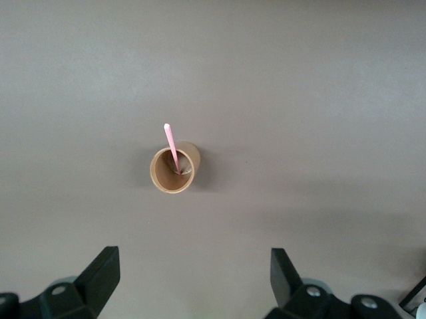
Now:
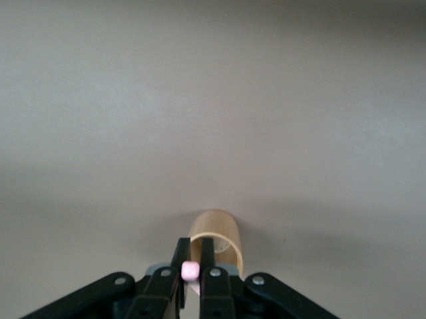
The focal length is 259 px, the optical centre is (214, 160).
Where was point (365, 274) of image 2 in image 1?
[310, 184]
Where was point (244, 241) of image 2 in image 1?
[215, 165]
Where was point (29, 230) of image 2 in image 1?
[48, 170]
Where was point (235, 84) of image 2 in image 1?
[198, 39]
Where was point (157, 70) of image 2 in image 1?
[133, 32]
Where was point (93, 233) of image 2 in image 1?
[98, 169]
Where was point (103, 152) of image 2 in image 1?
[98, 103]
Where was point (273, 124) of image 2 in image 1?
[230, 70]
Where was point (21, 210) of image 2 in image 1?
[39, 155]
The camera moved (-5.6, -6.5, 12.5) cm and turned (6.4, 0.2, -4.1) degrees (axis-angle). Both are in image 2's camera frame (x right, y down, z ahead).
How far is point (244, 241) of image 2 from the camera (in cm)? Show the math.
Same point in image 1: (215, 165)
Lens distortion: small
Corrected for the turn = (215, 165) rotated by (-6.4, -0.2, 4.1) degrees = (213, 194)
Parallax in y = 194 - 241 = -47 px
Pixels from centre = 194 - 160 = 34 px
Depth = (focal length * move down - pixels from centre * move ahead) / parallax = (259 * (-6.5) - 34 * 12.5) / (-47) = (-1683.5 - 425) / (-47) = -2108.5 / (-47) = 44.9 cm
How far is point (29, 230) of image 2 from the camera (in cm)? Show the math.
Same point in image 1: (48, 170)
Lens distortion: small
Corrected for the turn = (48, 170) rotated by (-6.4, -0.2, 4.1) degrees = (44, 187)
Parallax in y = 187 - 230 = -43 px
Pixels from centre = 187 - 160 = 27 px
Depth = (focal length * move down - pixels from centre * move ahead) / parallax = (259 * (-6.5) - 27 * 12.5) / (-43) = (-1683.5 - 337.5) / (-43) = -2021 / (-43) = 47.0 cm
